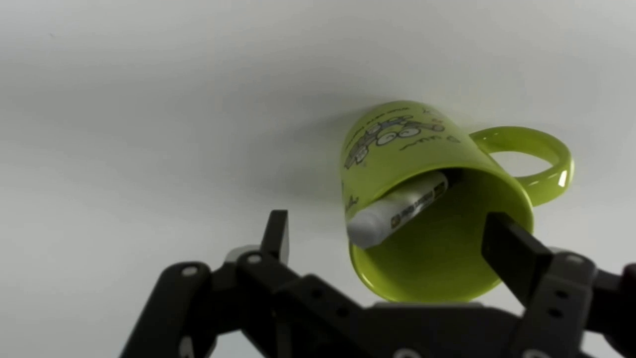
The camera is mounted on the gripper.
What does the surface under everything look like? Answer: It's a plain, smooth surface that looks white or pale grey.
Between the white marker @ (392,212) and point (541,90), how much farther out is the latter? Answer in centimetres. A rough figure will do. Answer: Around 8 centimeters.
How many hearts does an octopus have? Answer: An octopus has three hearts.
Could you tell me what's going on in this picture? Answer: A robot's dark gripper is positioned by a yellow-green mug with a cartoon drawing on it, and a white marker is lying inside the mug.
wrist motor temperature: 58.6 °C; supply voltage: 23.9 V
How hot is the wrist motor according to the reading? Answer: 58.6 °C
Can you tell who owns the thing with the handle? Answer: No, nothing in the photo tells me who it belongs to.
